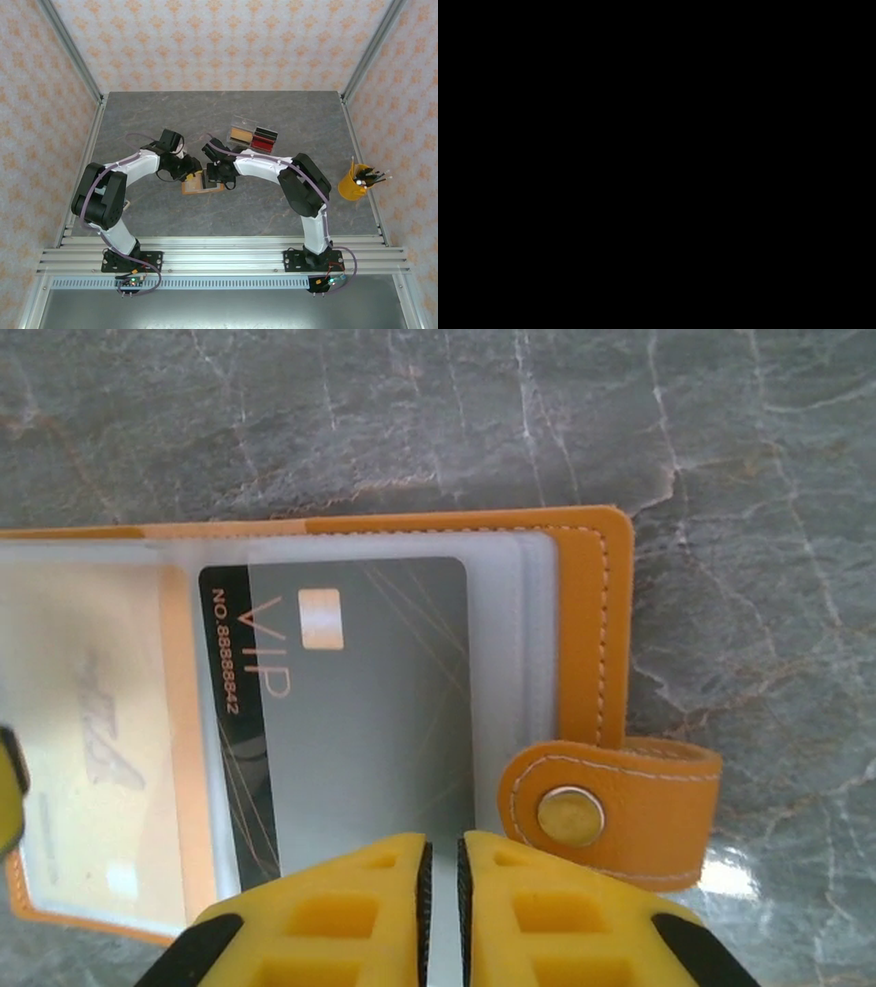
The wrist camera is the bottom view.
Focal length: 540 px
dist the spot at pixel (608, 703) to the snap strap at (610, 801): 16 mm
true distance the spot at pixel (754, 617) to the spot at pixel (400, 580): 60 mm
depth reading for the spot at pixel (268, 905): 66 mm
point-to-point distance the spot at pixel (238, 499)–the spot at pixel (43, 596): 51 mm
